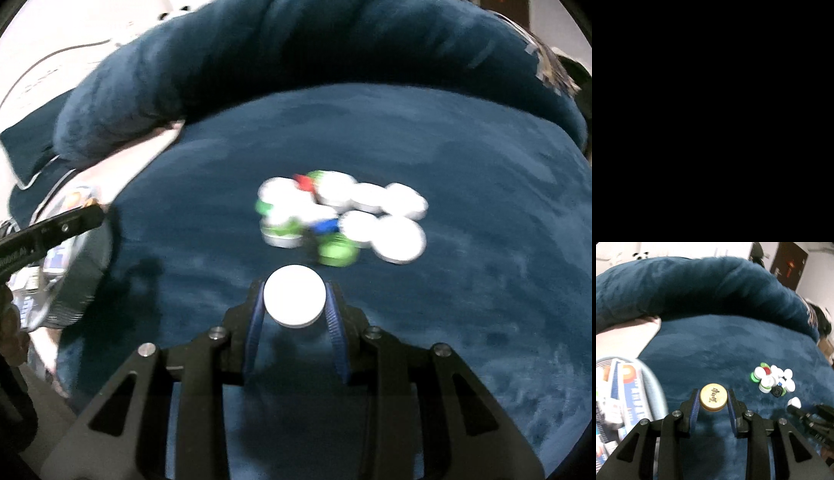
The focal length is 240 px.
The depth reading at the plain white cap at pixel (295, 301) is 4.4 in.
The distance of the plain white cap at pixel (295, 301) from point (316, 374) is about 2.7 in.
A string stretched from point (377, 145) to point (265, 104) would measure 10.8 in.
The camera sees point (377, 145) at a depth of 11.0 in.
